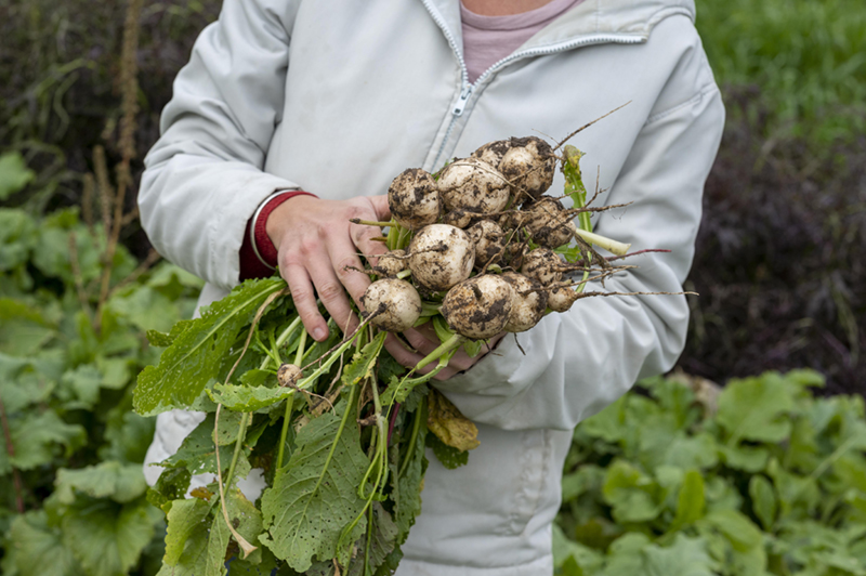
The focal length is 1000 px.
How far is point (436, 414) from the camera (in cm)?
93.9
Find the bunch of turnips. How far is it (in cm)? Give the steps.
Position in the image: (485, 243)
Endpoints: (364, 295), (606, 208)
Size in pixels = sqrt((606 - 364)^2 + (295 - 208)^2) = 257 px
Actual size ≈ 20.7 cm
Distance from the camera = focal length * actual size / size in pixels = 1000 * 20.7 / 257 = 80.5 cm
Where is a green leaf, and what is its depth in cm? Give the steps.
Position in the image: (200, 350)
Endpoints: (139, 413), (269, 278)
Size in pixels = sqrt((269 - 139)^2 + (413 - 278)^2) = 187 px
Actual size ≈ 16.1 cm
Distance from the camera = focal length * actual size / size in pixels = 1000 * 16.1 / 187 = 86.1 cm
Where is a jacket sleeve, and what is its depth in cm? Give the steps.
Position in the image: (612, 324)
Endpoints: (524, 428), (722, 106)
Size in pixels = sqrt((722 - 524)^2 + (428 - 106)^2) = 378 px
Actual size ≈ 36.2 cm
Distance from the camera = focal length * actual size / size in pixels = 1000 * 36.2 / 378 = 95.8 cm
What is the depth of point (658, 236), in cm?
96.5
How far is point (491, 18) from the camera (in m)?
0.97
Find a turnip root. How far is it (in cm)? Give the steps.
Position in the image: (522, 162)
Endpoints: (482, 146), (552, 177)
Size in pixels = sqrt((552 - 482)^2 + (177 - 146)^2) = 77 px
Actual size ≈ 6.3 cm
Distance from the camera = focal length * actual size / size in pixels = 1000 * 6.3 / 77 = 81.8 cm
